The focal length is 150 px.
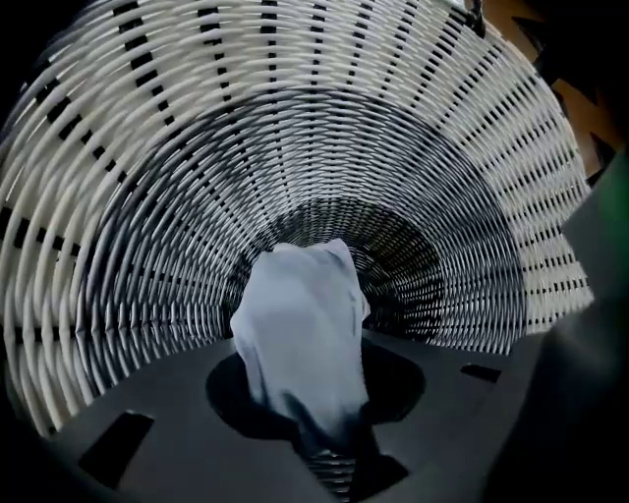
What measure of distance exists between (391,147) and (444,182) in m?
0.09

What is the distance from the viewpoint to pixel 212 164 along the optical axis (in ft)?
0.34

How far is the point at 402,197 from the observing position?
0.686 feet

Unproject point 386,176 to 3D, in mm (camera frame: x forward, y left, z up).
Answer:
(189, -102, 114)

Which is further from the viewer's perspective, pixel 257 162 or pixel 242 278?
pixel 242 278

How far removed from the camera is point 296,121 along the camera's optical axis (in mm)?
108

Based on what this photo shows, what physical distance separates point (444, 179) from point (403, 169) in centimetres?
6.2

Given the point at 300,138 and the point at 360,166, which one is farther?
the point at 360,166

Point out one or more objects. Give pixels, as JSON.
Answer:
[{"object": "pale grey cloth", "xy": [301, 324]}]

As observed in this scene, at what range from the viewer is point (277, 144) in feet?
0.40

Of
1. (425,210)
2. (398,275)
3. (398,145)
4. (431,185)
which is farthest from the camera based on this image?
(398,275)

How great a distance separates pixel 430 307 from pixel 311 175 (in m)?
0.31

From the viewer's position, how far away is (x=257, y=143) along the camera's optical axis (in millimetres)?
106

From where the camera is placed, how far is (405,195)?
20.4cm

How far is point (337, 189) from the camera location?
208 millimetres

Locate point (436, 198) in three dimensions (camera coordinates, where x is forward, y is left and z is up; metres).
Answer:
(0.184, -0.185, 0.086)

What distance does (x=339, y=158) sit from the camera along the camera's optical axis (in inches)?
6.64

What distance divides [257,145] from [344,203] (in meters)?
0.16
